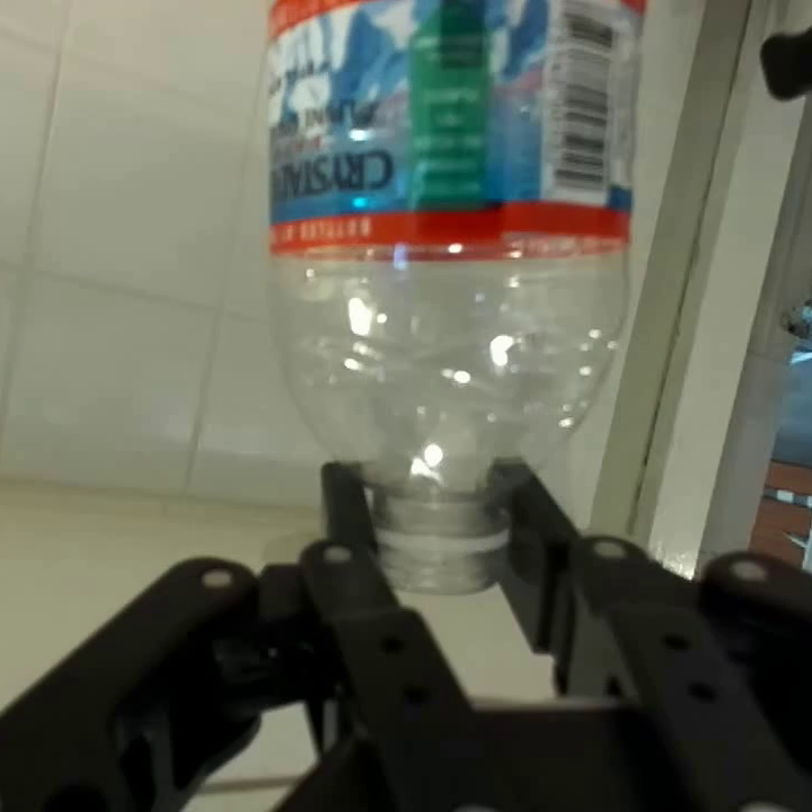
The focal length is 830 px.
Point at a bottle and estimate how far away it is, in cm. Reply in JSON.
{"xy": [451, 270], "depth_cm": 13.5}
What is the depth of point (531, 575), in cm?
14.2
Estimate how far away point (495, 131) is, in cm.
12.9
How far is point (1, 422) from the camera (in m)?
0.436
